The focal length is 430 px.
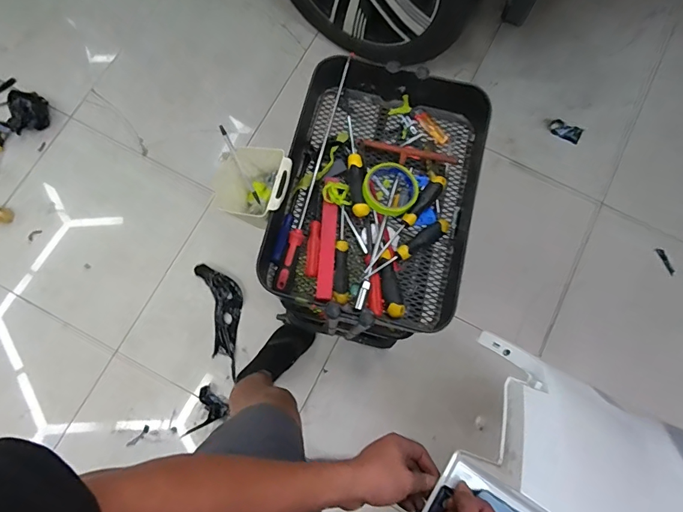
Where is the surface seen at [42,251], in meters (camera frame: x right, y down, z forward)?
(-1.049, -0.016, 1.495)

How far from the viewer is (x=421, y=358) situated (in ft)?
4.161

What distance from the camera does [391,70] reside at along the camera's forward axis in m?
0.720

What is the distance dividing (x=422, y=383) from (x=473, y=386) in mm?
144

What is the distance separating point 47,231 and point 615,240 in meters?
2.005

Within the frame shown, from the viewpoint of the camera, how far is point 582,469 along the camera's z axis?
0.711 meters

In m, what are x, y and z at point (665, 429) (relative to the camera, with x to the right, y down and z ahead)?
(0.478, 0.257, 0.630)

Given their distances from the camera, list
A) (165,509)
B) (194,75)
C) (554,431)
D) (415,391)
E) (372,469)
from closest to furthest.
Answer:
1. (165,509)
2. (372,469)
3. (554,431)
4. (415,391)
5. (194,75)

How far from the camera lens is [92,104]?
156.0 centimetres

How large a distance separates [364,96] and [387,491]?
0.641 metres

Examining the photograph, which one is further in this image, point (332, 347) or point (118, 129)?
point (118, 129)

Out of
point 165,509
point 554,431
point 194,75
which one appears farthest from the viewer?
point 194,75

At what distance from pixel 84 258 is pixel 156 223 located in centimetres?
26.0

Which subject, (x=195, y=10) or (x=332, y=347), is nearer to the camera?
(x=332, y=347)

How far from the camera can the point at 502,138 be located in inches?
61.14

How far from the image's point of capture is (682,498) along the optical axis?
59.4cm

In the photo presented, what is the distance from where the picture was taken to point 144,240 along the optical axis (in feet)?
4.793

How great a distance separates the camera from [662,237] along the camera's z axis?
1.472 m

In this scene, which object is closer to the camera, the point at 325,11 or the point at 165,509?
the point at 165,509

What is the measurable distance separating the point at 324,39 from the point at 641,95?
1.217m

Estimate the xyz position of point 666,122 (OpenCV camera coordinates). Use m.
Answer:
(1.387, -0.570, 1.819)

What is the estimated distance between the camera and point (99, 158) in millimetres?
1541

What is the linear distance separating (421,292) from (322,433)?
0.792 m
